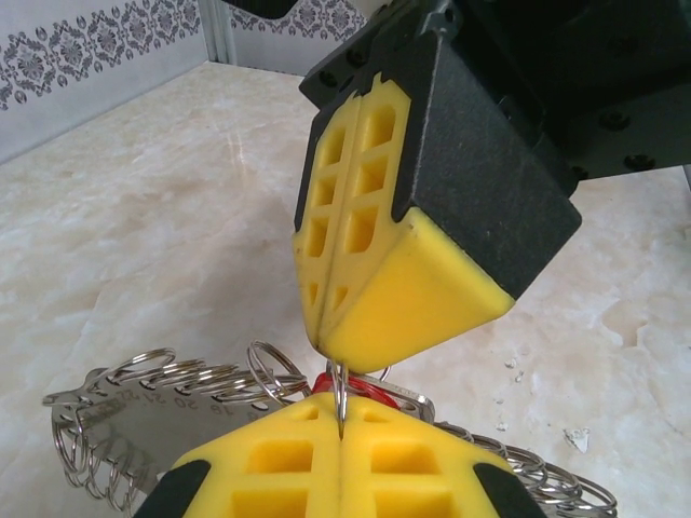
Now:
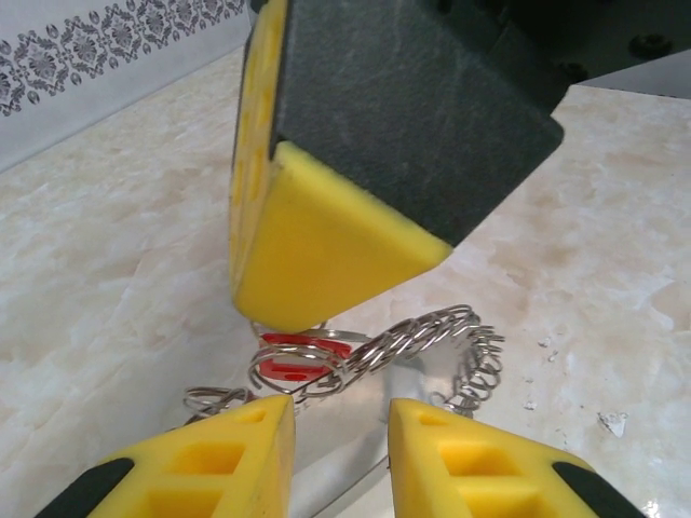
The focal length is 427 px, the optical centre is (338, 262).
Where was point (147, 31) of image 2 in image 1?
[98, 49]
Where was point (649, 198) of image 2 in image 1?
[593, 221]
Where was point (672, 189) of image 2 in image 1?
[611, 213]
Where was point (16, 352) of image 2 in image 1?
out of view
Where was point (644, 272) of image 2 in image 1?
[594, 292]
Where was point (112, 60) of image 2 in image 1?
[61, 78]
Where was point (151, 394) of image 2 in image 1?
hidden
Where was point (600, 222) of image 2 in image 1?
hidden
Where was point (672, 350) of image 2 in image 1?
[623, 365]
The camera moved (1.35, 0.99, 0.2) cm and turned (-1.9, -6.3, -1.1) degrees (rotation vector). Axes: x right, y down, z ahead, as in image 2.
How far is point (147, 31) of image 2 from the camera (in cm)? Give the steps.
Match in image 1: (98, 49)
Lens distortion: small
Without the rotation = (98, 49) rotated by (1.9, 6.3, 1.1) degrees = (157, 39)
Disparity in x = 157 - 147 = 10 px
Pixels from centre = 157 - 338 = -181 px
Depth = (focal length × move right - pixels from centre × move ahead) / disparity = (427 × 1.35 - (-181) × 0.2) / 10 = (576.45 - (-36.2)) / 10 = 612.65 / 10 = 61.3 cm
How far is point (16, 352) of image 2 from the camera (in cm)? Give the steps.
Match in image 1: out of view, so can't triangulate
Depth by eye ≈ 28.8 cm
